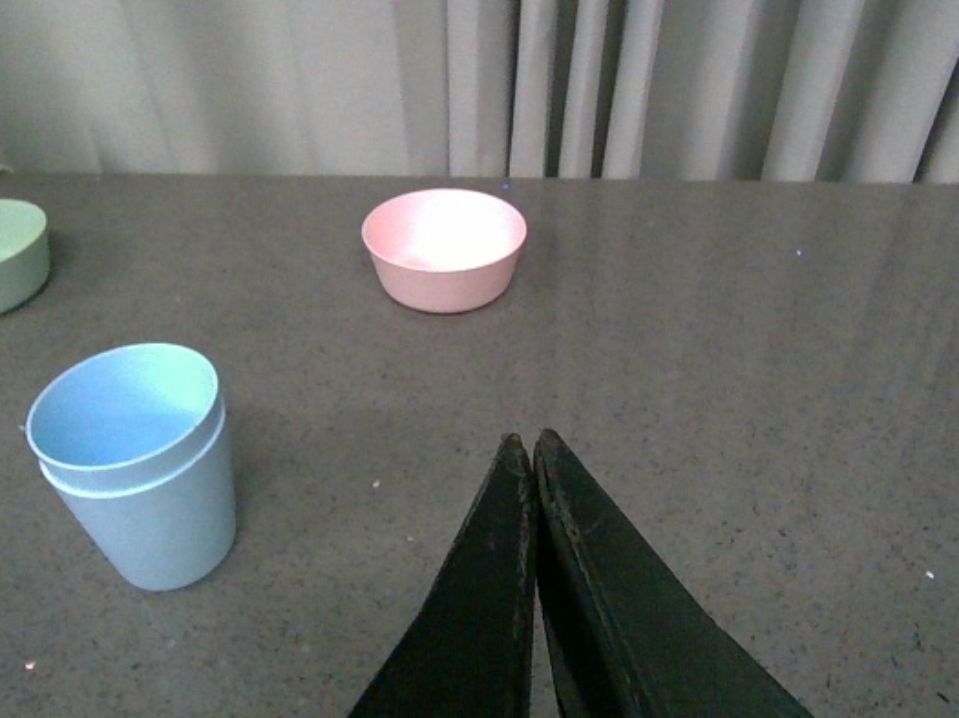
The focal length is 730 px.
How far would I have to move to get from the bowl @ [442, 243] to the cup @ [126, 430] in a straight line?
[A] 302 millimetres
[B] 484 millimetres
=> A
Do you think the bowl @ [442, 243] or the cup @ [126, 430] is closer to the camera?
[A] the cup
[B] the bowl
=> A
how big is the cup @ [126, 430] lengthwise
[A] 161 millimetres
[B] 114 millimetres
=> B
